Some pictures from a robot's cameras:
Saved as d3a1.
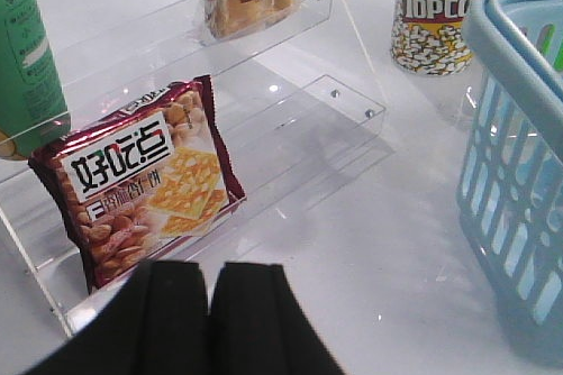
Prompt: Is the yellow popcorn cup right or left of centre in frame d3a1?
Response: right

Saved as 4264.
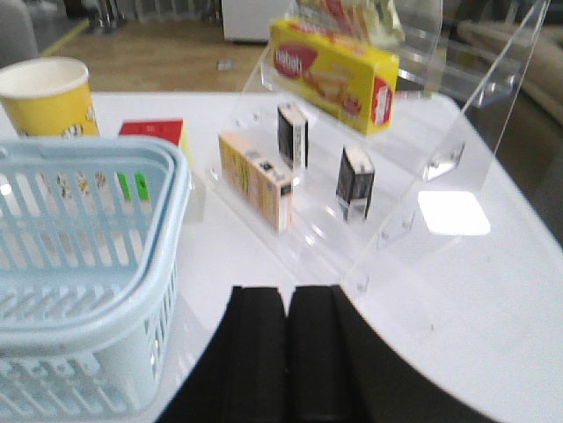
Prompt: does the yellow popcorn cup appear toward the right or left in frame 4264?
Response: left

